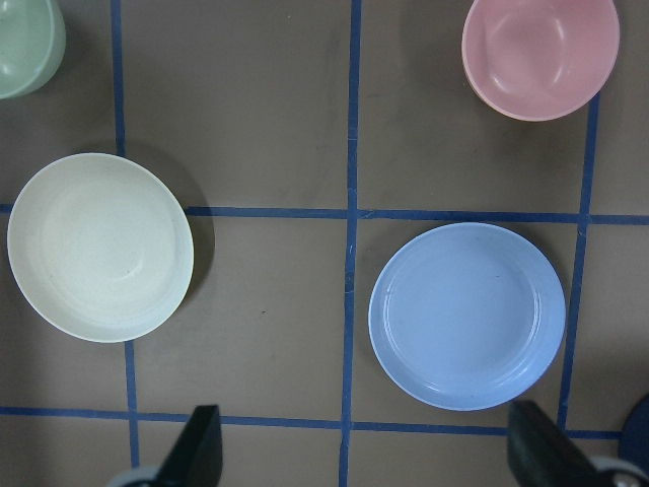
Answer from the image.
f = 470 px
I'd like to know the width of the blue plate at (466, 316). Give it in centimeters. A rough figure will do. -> 20 cm.
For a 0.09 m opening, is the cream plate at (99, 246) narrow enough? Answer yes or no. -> No.
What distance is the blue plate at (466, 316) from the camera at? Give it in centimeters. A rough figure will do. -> 50 cm.
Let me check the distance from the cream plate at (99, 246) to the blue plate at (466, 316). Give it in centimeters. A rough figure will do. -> 40 cm.
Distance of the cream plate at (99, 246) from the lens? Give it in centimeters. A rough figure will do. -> 51 cm.
